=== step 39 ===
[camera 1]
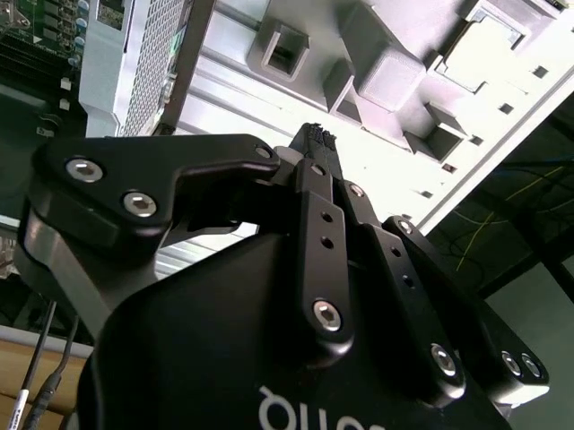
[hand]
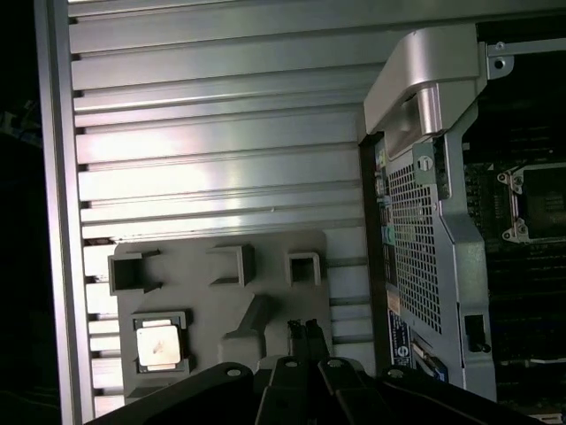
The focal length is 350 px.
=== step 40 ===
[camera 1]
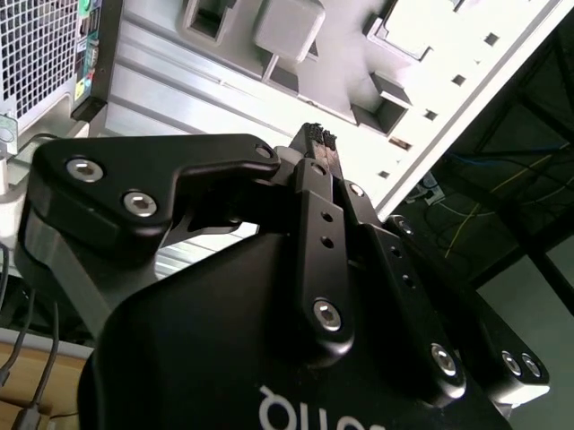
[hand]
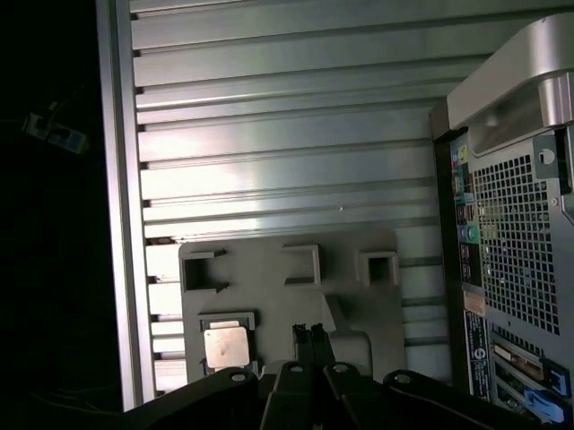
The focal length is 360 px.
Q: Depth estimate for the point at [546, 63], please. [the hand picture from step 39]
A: The camera is 210 mm from the point at [546, 63].
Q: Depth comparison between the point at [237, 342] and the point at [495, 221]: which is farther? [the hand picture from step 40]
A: Looks like the point at [237, 342].
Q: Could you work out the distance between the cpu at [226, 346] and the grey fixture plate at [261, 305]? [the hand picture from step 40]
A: Looks like 50 mm.
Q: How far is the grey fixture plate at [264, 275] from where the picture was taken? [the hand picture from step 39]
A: It's roughly 355 mm from the lens.
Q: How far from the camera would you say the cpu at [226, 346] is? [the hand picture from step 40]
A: The camera is 340 mm from the cpu at [226, 346].
